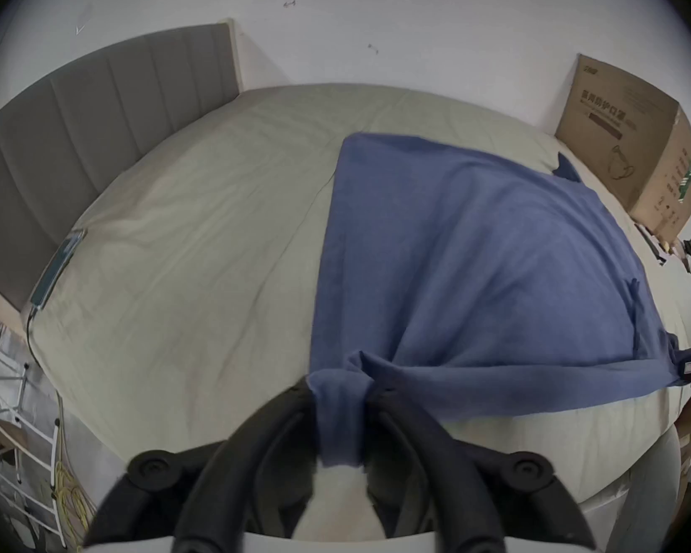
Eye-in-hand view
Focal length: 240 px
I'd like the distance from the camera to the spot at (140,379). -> 130 mm.
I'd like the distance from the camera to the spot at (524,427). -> 123 mm.
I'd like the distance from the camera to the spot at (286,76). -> 765 mm.
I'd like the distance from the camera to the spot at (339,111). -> 478 mm.
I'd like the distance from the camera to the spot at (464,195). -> 265 mm.
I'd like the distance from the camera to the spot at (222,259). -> 205 mm.
